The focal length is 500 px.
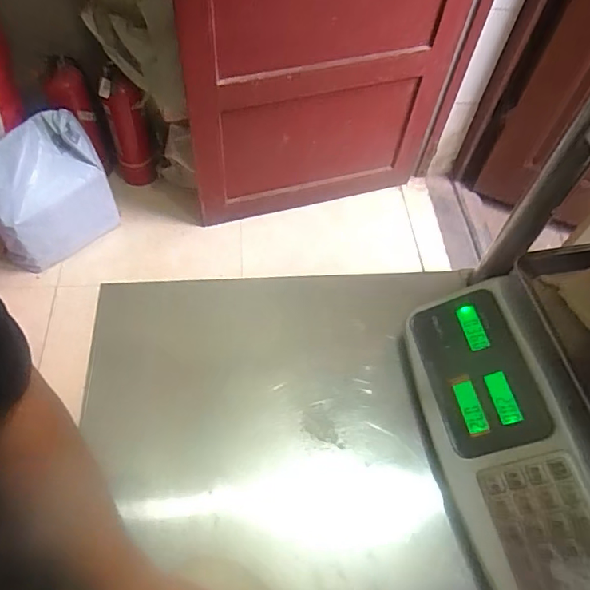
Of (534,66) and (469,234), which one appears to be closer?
(534,66)

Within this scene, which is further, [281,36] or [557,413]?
[281,36]

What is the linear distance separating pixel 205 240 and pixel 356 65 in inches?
27.74

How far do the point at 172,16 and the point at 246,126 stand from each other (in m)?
0.340

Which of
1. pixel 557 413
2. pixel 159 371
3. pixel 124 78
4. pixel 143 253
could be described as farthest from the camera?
pixel 143 253

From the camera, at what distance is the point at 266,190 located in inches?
65.95

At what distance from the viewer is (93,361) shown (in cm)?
57.7

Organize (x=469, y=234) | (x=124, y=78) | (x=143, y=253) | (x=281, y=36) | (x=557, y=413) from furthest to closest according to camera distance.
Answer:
(x=469, y=234), (x=143, y=253), (x=124, y=78), (x=281, y=36), (x=557, y=413)

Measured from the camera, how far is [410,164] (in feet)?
5.770

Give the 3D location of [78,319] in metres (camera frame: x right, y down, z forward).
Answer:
(-0.732, 0.082, 1.617)

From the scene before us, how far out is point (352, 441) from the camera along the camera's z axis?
0.564 metres

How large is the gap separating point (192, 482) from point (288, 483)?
0.105 m

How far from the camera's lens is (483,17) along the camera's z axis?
1.361 m

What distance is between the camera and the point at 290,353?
61.4cm

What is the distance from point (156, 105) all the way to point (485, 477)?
1.368m

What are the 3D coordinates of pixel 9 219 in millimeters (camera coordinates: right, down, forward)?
(-821, -216, 1363)

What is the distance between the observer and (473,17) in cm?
133.7

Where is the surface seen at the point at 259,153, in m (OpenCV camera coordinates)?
(-0.115, -0.441, 1.548)

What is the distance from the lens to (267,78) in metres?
1.312

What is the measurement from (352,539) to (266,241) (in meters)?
1.488

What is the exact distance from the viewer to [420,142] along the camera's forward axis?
168.3 cm

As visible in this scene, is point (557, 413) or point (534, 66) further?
point (534, 66)

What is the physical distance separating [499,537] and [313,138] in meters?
1.282
